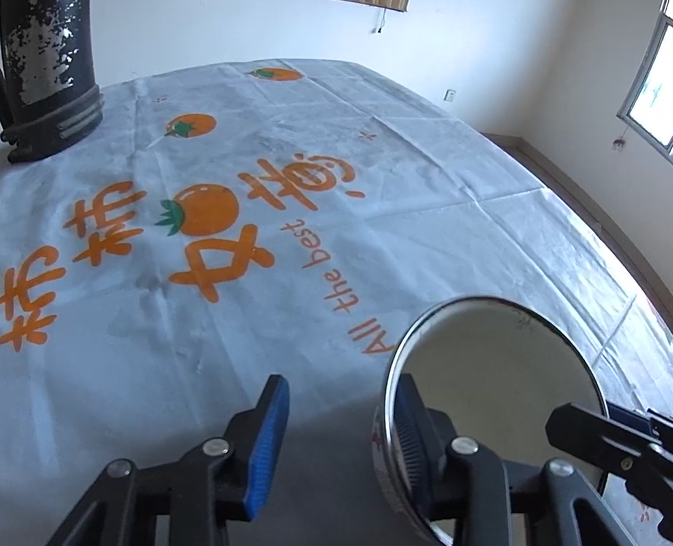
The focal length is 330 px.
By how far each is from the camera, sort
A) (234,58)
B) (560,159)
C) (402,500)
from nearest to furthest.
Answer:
1. (402,500)
2. (234,58)
3. (560,159)

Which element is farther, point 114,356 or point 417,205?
point 417,205

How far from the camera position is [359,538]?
9.9cm

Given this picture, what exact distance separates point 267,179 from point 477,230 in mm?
167

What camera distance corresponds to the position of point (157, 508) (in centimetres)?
5.7

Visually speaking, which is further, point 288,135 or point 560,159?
point 560,159

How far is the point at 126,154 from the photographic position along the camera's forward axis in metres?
0.243

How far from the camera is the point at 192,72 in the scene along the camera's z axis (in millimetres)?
424

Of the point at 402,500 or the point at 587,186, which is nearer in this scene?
the point at 402,500

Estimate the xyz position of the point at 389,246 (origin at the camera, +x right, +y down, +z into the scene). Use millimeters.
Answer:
(34, -17, 212)

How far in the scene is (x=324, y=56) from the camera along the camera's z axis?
153.0 cm

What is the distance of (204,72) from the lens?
0.427 metres

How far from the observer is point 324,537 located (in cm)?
9.8

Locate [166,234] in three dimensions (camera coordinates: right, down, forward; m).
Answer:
(-0.106, -0.026, 0.187)

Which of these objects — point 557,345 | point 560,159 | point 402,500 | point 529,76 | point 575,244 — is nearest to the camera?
point 402,500

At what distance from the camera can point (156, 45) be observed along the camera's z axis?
107.1cm

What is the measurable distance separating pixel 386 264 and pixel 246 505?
161mm

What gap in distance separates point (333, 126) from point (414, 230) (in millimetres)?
168

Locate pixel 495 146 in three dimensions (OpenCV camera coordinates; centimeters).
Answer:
(21.5, -17.8, 39.4)

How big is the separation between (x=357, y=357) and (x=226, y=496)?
10.3 cm

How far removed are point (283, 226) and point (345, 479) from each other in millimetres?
150

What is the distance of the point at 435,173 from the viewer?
0.969 ft

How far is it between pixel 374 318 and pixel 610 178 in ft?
10.397
